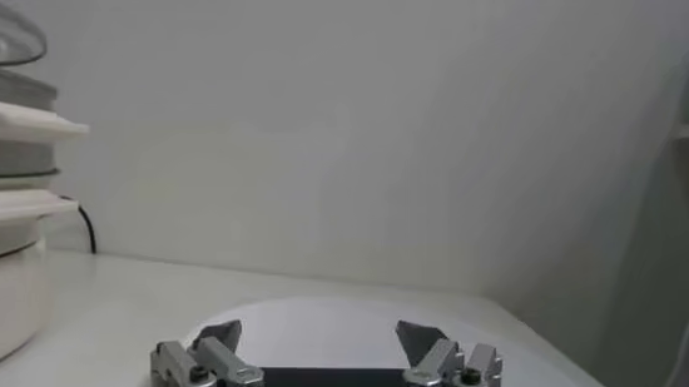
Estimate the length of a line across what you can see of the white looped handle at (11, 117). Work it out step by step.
True span ≈ 2.3 cm
Opposite edges: (8, 139), (13, 104)
Span in the image = √((13 - 8)² + (139 - 104)²) = 35 px
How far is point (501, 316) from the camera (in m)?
0.557
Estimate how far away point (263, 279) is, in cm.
61.1
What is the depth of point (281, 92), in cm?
59.6
